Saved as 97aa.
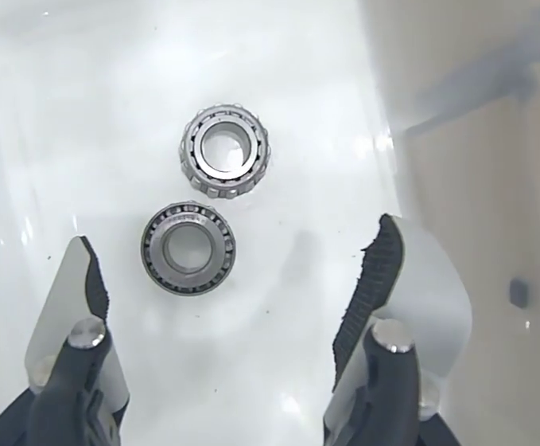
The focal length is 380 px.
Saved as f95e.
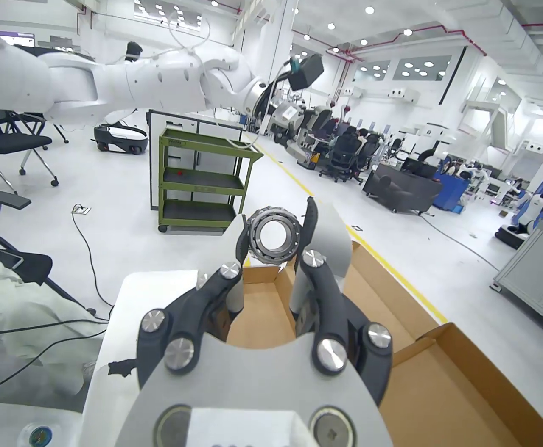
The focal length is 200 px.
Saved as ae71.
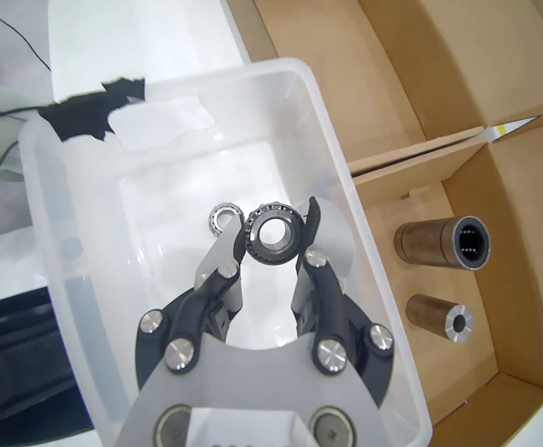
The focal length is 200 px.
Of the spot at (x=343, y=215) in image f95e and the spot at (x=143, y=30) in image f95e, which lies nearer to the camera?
That's the spot at (x=343, y=215) in image f95e.

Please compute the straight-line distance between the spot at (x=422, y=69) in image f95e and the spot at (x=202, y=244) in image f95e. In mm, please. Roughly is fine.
roughly 6537 mm

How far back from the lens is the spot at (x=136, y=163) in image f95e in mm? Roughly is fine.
About 2570 mm.

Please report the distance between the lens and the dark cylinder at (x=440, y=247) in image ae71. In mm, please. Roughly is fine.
Around 180 mm.

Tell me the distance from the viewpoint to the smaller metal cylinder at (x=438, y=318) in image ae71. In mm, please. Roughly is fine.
189 mm from the camera.

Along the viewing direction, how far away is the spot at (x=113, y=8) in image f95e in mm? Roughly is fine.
4572 mm or so.

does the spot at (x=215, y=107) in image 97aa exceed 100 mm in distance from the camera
Yes

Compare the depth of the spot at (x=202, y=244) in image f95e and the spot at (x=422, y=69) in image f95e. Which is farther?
The spot at (x=422, y=69) in image f95e is farther.

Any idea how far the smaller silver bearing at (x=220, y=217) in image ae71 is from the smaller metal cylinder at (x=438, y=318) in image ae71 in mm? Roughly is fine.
242 mm

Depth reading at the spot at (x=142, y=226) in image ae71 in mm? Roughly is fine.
Maybe 203 mm.

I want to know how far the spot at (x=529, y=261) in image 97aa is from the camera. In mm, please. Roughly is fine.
Close to 121 mm.

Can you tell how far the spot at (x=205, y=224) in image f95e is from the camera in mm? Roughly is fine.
It's about 1613 mm away.

